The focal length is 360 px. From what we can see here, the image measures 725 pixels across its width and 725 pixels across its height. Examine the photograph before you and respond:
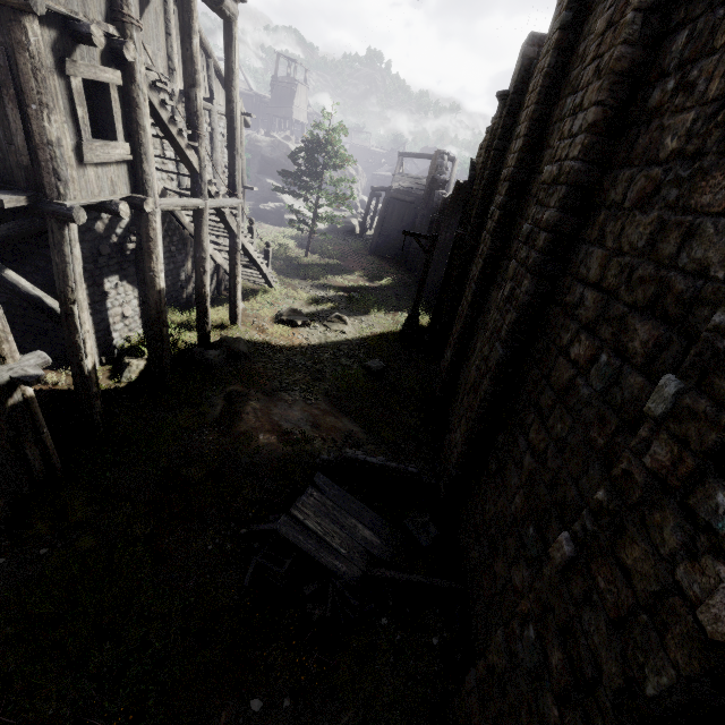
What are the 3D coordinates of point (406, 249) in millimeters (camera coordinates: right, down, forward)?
(3696, -9552, 30719)

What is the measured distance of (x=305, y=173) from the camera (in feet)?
69.7

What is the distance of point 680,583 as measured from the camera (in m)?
2.13

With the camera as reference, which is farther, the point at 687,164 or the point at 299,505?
the point at 299,505

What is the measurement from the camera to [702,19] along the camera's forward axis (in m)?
3.77

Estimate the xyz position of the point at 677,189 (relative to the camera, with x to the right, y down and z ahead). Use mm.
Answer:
(3082, -1688, 3541)

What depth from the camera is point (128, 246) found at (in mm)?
10883

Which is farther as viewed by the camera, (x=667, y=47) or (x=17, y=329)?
(x=17, y=329)

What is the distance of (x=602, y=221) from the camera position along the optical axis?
4840 mm

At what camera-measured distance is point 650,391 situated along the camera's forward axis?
3.27 metres

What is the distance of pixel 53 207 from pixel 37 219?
0.47 m

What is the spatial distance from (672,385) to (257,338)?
13.5 metres

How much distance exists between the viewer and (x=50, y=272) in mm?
9344

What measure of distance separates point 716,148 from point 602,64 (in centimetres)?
296

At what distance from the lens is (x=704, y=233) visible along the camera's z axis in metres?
3.10

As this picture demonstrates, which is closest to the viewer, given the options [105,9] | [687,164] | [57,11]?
[687,164]

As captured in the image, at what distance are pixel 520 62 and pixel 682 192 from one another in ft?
39.6

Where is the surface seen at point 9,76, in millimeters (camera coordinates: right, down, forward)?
(-5438, -4408, 5586)

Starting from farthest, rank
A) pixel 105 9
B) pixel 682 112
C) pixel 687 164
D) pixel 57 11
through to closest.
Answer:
pixel 105 9 > pixel 57 11 > pixel 682 112 > pixel 687 164

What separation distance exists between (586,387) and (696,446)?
6.99 feet

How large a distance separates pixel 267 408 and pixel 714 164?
9.96 meters

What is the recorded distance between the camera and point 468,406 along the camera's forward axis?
7820 mm

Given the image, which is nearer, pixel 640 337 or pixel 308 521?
pixel 640 337
